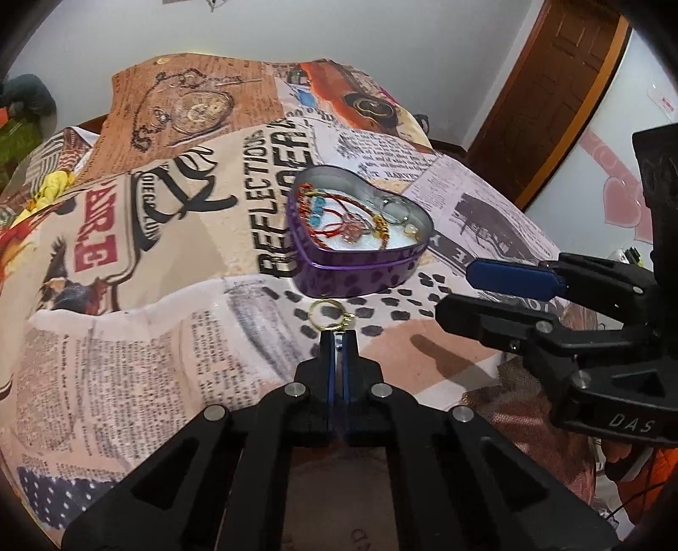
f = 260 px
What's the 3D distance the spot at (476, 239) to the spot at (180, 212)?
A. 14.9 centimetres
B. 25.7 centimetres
B. 25.7 centimetres
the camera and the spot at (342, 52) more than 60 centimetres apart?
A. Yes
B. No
A. Yes
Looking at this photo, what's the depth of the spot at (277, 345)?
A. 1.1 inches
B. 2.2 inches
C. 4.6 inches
C. 4.6 inches
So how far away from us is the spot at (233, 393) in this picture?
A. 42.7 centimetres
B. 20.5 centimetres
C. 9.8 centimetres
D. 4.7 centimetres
C. 9.8 centimetres
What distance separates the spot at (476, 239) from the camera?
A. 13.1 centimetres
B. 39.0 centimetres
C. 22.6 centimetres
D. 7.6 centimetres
C. 22.6 centimetres
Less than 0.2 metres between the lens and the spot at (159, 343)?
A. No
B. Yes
B. Yes
